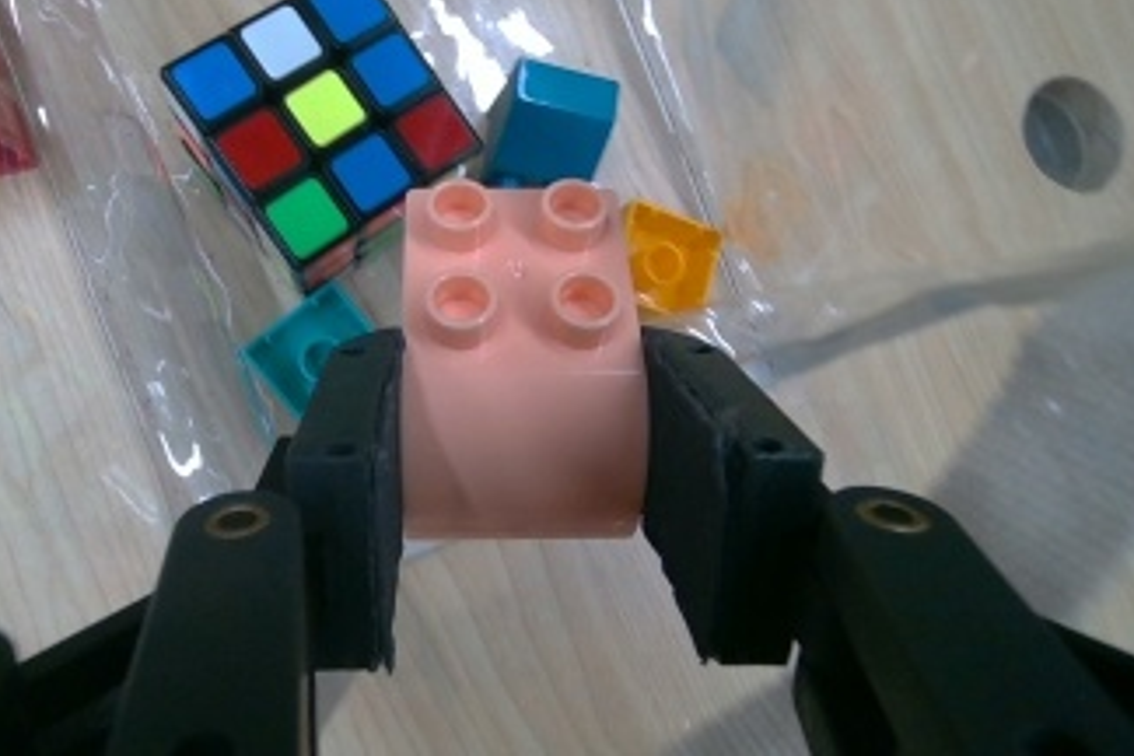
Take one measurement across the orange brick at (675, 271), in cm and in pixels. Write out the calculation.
Actual size ≈ 3.0 cm
Edges: (675, 215), (675, 313)
Apparent size = 313 - 215 = 98 px
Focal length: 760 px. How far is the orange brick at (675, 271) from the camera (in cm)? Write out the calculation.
Depth = focal length * actual size / apparent size = 760 * 3.0 / 98 = 23.3 cm
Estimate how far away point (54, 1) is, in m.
0.222
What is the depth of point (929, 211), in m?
0.286
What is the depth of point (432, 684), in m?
0.228
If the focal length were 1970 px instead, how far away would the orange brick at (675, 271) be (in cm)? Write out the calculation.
Depth = focal length * actual size / apparent size = 1970 * 3.0 / 98 = 60.3 cm
